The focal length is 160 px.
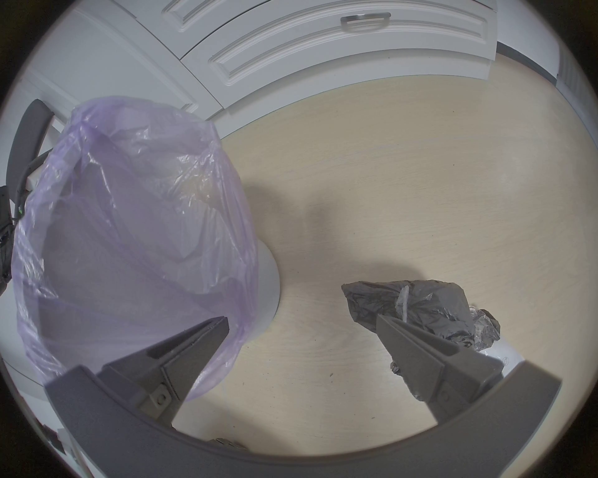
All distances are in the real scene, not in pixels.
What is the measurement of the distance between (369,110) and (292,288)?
14.56 inches

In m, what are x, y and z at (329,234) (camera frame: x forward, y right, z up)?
(0.222, 0.043, 0.007)

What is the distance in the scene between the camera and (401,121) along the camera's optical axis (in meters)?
0.225

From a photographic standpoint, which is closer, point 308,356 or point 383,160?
point 308,356

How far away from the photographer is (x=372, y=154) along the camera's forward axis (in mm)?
230

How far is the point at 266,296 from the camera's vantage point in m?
0.205

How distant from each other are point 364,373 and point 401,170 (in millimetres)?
281

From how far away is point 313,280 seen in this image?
0.213 meters

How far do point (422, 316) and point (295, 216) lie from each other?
0.687 ft

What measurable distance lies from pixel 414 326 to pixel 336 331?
0.445 feet

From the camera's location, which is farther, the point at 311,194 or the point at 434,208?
the point at 311,194

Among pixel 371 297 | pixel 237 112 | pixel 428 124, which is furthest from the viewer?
pixel 237 112

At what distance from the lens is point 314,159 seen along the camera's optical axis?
271mm

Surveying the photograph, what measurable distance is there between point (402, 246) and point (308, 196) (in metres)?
0.155

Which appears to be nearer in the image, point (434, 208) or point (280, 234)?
point (434, 208)

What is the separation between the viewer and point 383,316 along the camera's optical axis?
87mm

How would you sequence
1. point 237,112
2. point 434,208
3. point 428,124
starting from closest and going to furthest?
point 434,208, point 428,124, point 237,112

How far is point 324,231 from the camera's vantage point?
0.227 meters

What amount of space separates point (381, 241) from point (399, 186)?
0.086 metres

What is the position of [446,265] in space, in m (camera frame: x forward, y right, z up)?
(0.151, 0.179, -0.032)

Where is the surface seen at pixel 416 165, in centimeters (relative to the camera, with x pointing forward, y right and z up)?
(19.7, 17.7, 11.2)

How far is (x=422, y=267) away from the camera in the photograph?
16.4 centimetres

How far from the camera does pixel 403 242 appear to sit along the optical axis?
0.180 meters
